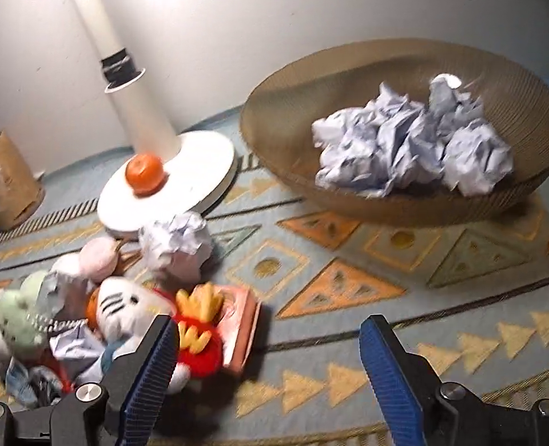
- the spot at pixel <347, 294> or the spot at pixel <472, 101> farther away: The spot at pixel <472, 101>
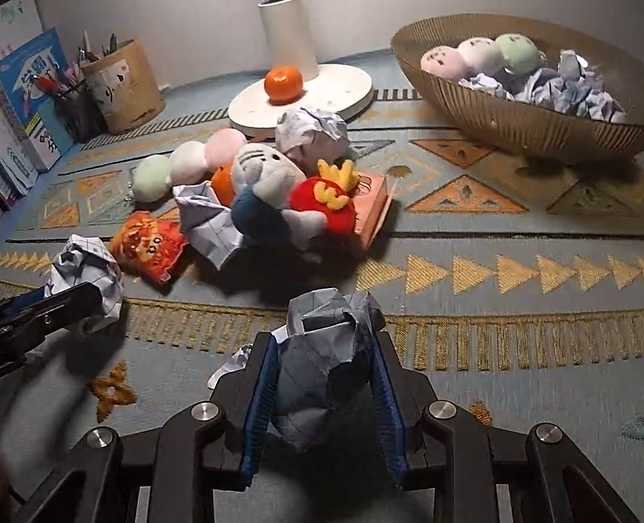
- the spot at pixel <514, 464> or the spot at pixel <291, 340> farther away: The spot at pixel <291, 340>
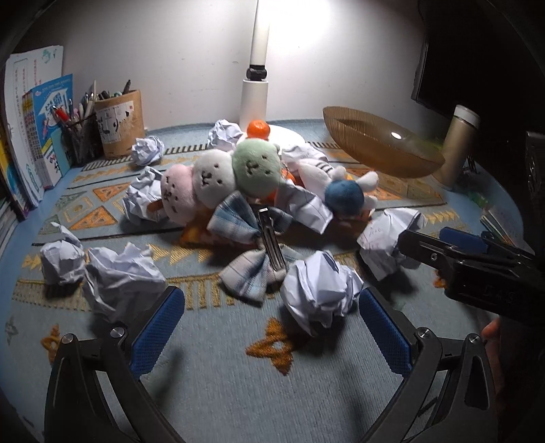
- the spot at pixel <393, 387> or the spot at pixel <258, 116> farther away: The spot at pixel <258, 116>
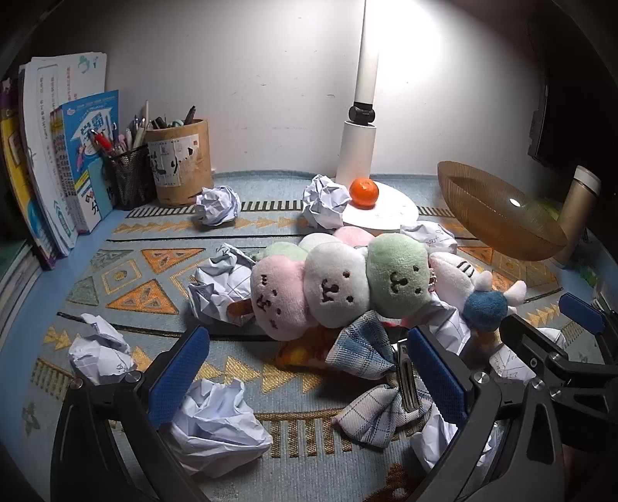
- the spot at pixel <284, 184> or the spot at pixel <265, 449> farther away: The spot at pixel <284, 184>
